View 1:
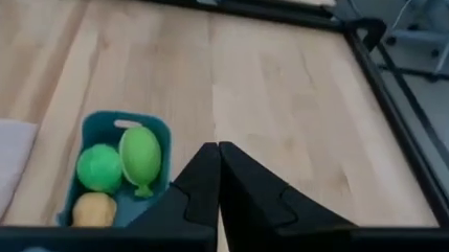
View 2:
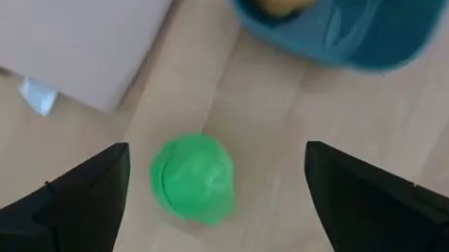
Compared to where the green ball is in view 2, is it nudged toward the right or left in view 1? Left.
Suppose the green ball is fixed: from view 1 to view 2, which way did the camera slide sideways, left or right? Left.
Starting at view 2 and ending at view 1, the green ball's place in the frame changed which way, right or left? Left.
